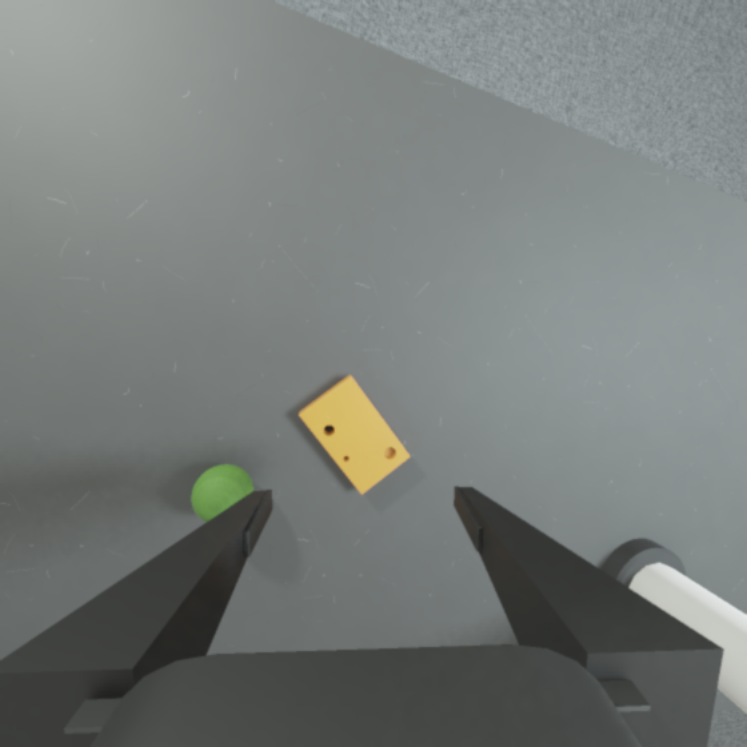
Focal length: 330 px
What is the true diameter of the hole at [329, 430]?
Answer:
0.4 inches
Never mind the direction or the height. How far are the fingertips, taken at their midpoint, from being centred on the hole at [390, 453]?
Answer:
1.6 inches
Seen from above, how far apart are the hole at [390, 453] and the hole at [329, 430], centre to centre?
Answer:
2.2 inches
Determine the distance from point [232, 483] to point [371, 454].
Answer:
4.3 inches
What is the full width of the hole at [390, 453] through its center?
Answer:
0.4 inches
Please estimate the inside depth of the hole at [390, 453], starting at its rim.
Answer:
0.2 inches
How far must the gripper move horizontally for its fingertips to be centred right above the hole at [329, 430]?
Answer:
0.6 inches
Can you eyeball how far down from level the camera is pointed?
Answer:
79 deg
